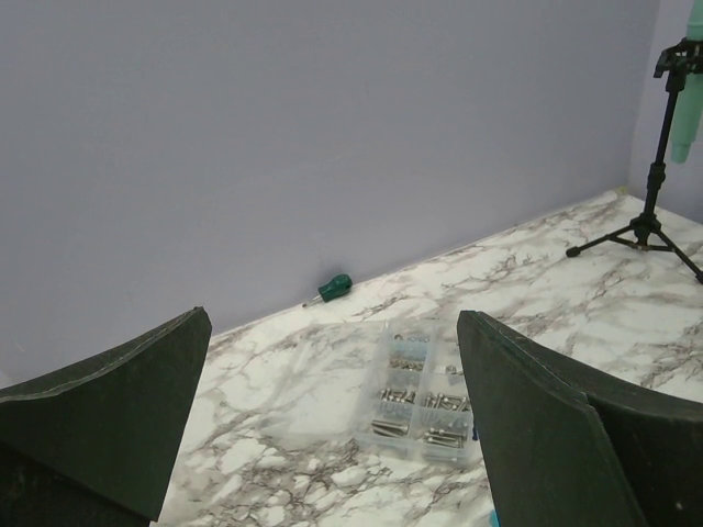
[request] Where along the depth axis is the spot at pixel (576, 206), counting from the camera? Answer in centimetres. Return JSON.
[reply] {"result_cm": 86.9}
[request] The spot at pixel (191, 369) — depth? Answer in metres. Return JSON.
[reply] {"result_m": 0.135}
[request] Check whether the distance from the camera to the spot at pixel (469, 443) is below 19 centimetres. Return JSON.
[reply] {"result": false}
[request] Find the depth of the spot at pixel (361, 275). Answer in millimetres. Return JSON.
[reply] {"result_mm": 794}
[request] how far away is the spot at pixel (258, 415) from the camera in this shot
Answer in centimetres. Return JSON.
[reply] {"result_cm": 58.4}
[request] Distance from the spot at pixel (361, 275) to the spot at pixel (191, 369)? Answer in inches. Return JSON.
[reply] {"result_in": 26.1}
